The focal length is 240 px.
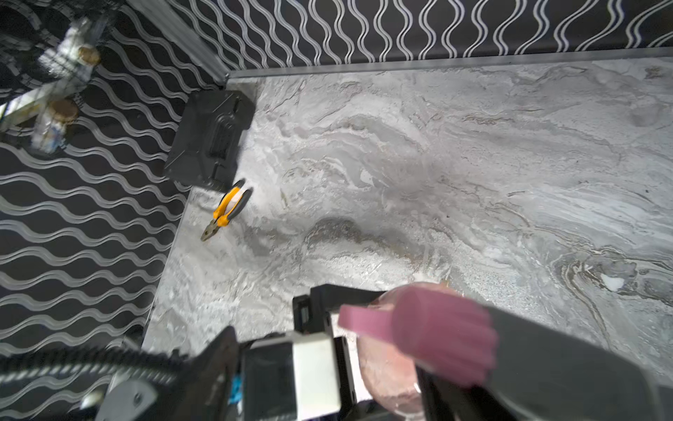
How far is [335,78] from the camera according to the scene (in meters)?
0.548

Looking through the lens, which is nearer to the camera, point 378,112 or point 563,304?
point 563,304

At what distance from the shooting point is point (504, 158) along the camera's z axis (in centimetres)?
38.3

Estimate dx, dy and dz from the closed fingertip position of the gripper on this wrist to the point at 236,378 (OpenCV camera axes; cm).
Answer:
(-4.8, 3.5, 3.1)

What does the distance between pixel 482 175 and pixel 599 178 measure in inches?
5.60

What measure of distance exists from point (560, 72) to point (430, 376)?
0.525m

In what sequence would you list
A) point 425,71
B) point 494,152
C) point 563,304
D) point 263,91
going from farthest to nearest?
point 263,91
point 425,71
point 494,152
point 563,304

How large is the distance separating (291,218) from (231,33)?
46.2 cm

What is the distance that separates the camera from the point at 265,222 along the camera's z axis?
1.729 feet

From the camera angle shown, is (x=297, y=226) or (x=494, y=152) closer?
(x=494, y=152)

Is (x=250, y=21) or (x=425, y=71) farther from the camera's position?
(x=250, y=21)

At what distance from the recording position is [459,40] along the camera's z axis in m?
0.432

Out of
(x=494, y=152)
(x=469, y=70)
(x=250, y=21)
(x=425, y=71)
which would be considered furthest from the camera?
(x=250, y=21)

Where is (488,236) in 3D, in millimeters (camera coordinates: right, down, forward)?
(253, 44, 366)

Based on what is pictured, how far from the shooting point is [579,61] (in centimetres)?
37.5

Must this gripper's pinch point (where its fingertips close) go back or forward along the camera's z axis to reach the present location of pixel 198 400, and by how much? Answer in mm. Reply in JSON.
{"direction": "back", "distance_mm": 26}

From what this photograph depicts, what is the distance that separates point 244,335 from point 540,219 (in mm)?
552

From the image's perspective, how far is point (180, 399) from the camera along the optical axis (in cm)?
6.2

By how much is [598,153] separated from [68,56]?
0.810 metres

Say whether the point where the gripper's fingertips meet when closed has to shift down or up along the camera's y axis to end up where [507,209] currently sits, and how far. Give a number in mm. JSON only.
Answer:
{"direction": "up", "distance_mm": 46}

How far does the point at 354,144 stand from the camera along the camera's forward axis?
0.489 metres

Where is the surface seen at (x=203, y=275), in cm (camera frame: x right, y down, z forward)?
(-29.1, 15.3, 55.6)

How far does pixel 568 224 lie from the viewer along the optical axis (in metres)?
0.334

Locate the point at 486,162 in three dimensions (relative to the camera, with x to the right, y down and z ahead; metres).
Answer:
(0.267, -0.067, 0.391)

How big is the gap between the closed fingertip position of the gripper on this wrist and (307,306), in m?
0.118

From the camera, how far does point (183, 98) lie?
0.646m

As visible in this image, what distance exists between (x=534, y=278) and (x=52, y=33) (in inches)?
34.42
